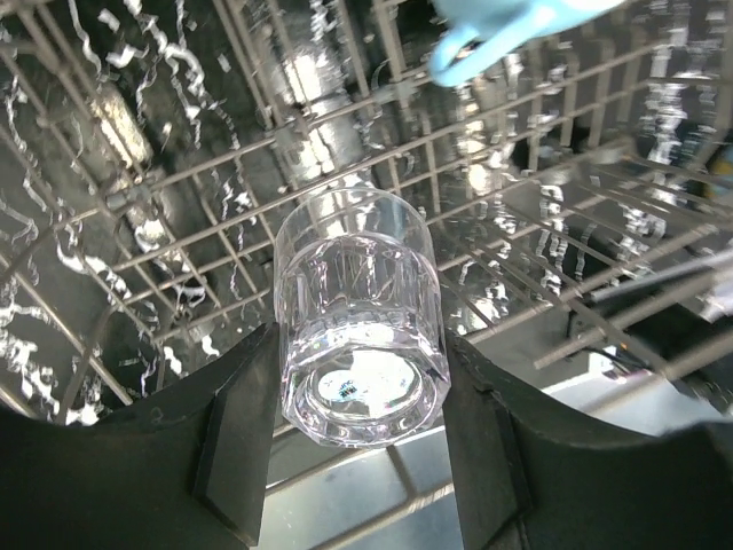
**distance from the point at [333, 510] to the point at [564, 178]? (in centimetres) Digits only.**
45.9

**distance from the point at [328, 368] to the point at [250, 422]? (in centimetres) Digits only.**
2.9

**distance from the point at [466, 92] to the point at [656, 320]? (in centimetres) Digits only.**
33.4

